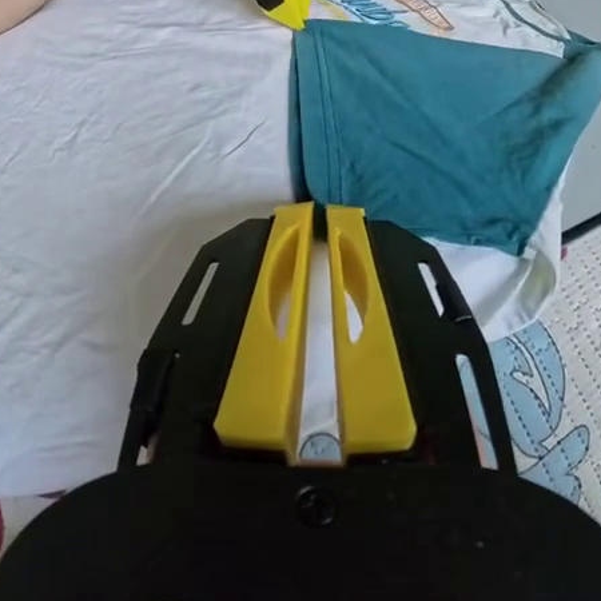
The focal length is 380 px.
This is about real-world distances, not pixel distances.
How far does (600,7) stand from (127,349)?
1025mm

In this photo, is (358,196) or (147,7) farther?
(147,7)

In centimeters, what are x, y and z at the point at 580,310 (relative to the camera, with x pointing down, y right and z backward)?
(1.7, 21.0, -24.1)

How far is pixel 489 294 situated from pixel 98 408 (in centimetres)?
25.2

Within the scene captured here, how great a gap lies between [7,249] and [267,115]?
228mm

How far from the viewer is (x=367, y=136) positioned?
26.6cm

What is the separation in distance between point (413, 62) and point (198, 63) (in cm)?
21.1

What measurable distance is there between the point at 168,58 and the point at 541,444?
0.45 meters

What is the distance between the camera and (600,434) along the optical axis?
210 millimetres

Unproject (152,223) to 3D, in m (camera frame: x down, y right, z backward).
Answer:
(-0.049, -0.100, -0.241)

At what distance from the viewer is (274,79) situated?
29.2 centimetres

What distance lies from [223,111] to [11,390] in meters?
0.26

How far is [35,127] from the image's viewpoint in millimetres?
270

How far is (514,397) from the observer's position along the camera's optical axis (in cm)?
22.0

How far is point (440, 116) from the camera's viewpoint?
0.28 m

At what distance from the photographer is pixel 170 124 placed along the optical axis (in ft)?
0.90

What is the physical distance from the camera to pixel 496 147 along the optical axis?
0.27 m

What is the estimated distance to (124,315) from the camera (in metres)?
0.22

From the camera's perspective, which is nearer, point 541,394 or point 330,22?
point 541,394

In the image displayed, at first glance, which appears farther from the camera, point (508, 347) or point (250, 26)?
point (250, 26)

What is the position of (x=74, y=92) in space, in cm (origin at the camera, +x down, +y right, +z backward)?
(-18.6, -22.2, -28.6)
